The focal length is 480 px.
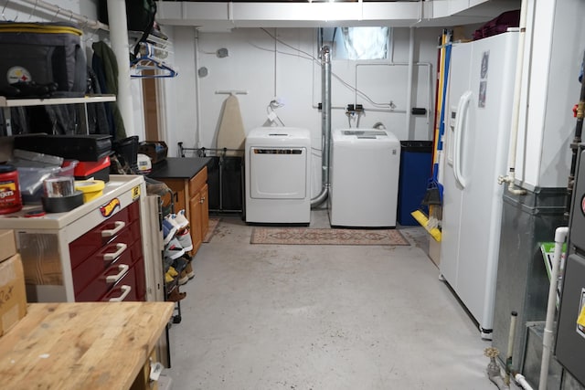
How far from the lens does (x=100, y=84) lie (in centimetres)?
319

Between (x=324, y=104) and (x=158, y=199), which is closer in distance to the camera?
(x=158, y=199)

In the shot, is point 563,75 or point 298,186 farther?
point 298,186

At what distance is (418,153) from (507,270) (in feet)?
8.88

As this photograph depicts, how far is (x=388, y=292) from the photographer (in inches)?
139

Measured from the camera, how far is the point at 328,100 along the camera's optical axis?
5477mm

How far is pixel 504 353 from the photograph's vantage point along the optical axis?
2518mm

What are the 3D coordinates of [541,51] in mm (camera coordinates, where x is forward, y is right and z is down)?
(2152, 1125, -648)

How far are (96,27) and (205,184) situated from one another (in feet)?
5.95

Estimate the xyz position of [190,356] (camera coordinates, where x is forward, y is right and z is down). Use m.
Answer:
(2.67, -0.57, 0.91)

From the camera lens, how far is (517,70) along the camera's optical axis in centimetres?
234

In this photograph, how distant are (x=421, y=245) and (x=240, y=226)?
188cm

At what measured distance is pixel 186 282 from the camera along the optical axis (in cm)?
367

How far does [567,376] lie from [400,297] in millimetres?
1516

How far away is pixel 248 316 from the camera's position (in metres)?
3.15

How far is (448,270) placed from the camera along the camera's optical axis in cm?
352

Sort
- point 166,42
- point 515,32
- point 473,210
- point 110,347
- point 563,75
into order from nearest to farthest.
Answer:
point 110,347
point 563,75
point 515,32
point 473,210
point 166,42

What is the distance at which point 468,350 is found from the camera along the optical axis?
9.04ft

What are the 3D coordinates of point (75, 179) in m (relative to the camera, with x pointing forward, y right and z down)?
(2.04, -0.93, -0.07)

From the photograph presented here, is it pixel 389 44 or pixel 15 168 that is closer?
pixel 15 168

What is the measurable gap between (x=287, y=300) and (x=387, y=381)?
1.10 meters

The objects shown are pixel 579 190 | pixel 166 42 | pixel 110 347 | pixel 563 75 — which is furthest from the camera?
pixel 166 42

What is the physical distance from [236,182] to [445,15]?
108 inches
